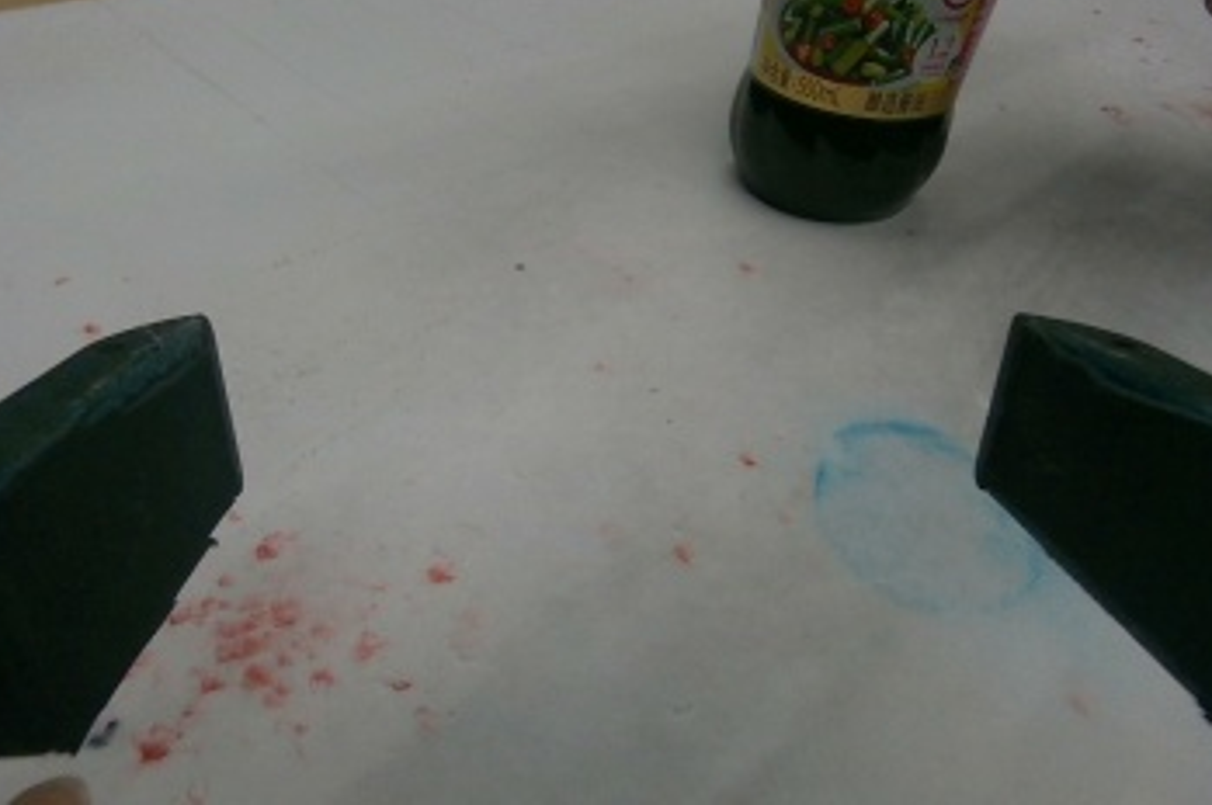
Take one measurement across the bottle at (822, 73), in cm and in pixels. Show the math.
True size ≈ 5.9 cm
Edges: (750, 54), (954, 109)
Apparent size = √((954 - 750)² + (109 - 54)²) = 211 px
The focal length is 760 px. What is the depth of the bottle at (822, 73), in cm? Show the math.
Depth = focal length · true size / apparent size = 760 · 5.9 / 211 = 21.3 cm
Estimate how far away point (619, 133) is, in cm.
27.1
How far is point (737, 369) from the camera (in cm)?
18.5
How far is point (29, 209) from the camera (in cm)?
21.8
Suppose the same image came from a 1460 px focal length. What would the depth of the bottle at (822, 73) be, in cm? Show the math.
Depth = focal length · true size / apparent size = 1460 · 5.9 / 211 = 40.8 cm
